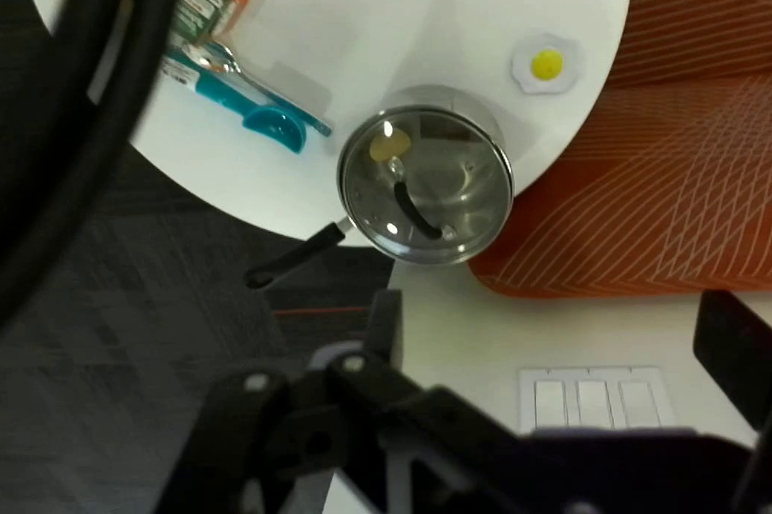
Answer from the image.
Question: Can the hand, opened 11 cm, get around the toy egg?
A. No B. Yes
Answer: B.

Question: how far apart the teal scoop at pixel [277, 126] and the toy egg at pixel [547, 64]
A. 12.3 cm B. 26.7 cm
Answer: B.

